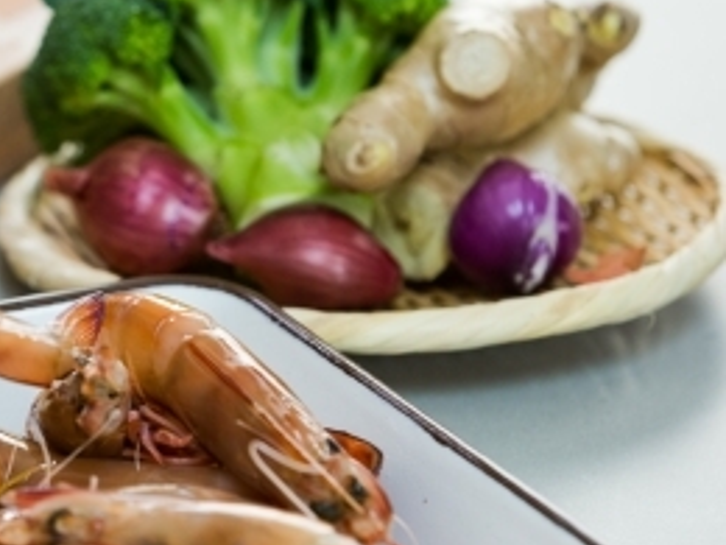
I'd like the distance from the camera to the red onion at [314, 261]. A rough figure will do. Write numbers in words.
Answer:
ninety-four centimetres
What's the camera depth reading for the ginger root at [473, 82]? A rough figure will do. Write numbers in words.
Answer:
ninety-six centimetres
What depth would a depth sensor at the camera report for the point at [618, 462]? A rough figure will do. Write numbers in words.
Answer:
eighty-eight centimetres
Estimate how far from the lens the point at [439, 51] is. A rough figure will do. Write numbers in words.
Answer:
ninety-seven centimetres
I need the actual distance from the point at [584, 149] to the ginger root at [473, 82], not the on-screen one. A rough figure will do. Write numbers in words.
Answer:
five centimetres
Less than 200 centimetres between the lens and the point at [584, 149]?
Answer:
yes
